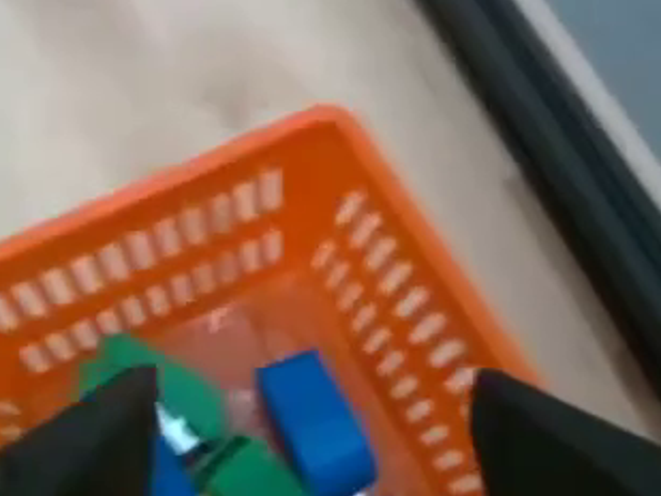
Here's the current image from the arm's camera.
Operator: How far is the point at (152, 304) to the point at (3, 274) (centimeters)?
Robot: 5.0 cm
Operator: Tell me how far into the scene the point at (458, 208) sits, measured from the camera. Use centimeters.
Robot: 22.8 cm
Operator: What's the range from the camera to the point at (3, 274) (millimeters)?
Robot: 144 mm
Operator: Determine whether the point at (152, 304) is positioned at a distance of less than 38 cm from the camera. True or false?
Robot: true
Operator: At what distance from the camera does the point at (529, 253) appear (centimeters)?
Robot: 22.5 cm
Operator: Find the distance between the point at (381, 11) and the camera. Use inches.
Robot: 10.2 in
